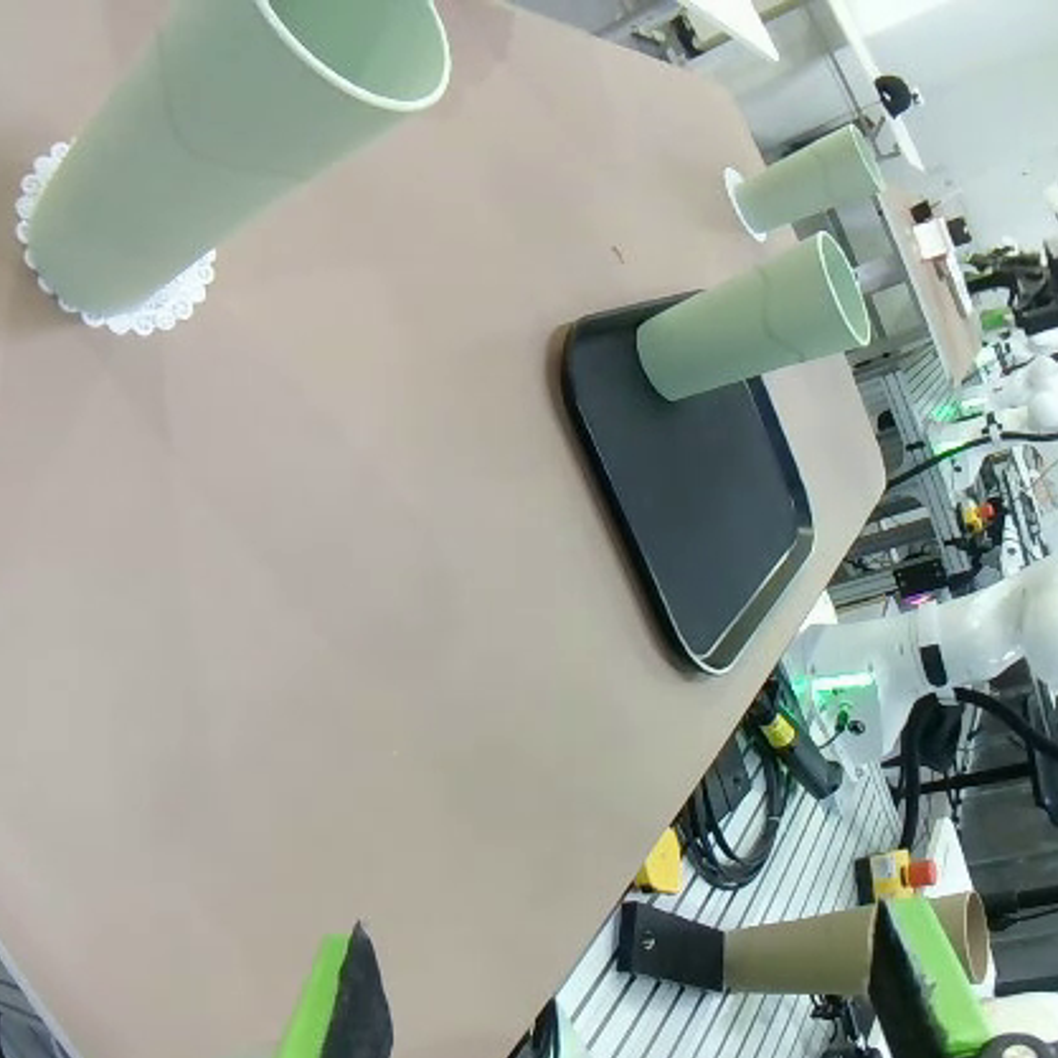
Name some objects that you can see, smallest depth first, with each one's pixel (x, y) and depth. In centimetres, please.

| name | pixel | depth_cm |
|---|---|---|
| light green cup | [232, 107] | 21.2 |
| white lace coaster | [178, 298] | 33.4 |
| light green cup | [805, 303] | 57.5 |
| black tray | [706, 496] | 70.8 |
| beige cup | [962, 917] | 73.6 |
| yellow emergency stop box | [660, 871] | 76.4 |
| beige cup | [833, 952] | 78.3 |
| light green cup | [838, 168] | 91.3 |

